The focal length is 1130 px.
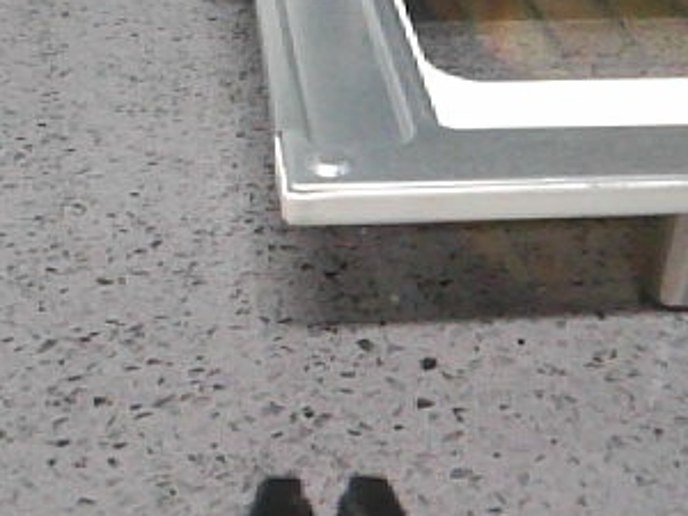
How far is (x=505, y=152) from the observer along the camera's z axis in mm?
198

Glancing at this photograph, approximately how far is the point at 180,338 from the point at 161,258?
26mm

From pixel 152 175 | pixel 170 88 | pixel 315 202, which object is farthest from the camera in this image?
pixel 170 88

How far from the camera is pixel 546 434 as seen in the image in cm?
19.2

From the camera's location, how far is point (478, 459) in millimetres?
187

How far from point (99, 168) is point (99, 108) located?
29 mm

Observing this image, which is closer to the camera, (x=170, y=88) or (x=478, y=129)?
(x=478, y=129)

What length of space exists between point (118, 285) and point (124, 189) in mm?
35

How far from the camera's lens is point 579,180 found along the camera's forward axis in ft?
0.631

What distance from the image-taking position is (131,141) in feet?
0.877

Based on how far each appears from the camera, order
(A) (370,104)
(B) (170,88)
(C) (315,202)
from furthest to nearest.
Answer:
(B) (170,88)
(A) (370,104)
(C) (315,202)

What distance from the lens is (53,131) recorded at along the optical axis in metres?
0.270

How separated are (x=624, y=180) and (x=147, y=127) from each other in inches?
4.97

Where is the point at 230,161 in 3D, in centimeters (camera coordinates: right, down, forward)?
(-2.6, -2.2, 26.1)

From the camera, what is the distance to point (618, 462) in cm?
18.8

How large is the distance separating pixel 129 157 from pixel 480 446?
116 mm

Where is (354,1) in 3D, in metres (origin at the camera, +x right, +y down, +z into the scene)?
(0.002, -0.056, 0.245)

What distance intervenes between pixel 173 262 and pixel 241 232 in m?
0.017

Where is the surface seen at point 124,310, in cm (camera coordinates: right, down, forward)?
(-4.2, 1.0, 21.5)

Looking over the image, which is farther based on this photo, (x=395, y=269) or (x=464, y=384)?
(x=395, y=269)

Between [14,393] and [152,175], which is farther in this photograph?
[152,175]

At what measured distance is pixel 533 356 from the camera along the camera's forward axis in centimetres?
20.8

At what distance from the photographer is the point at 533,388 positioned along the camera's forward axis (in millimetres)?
201
